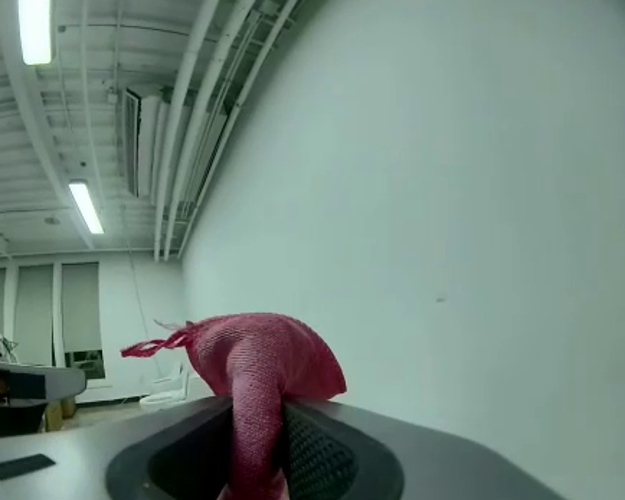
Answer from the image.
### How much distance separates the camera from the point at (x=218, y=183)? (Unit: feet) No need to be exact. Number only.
6

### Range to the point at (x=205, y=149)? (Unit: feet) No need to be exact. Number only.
6

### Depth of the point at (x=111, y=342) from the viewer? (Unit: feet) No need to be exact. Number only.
8

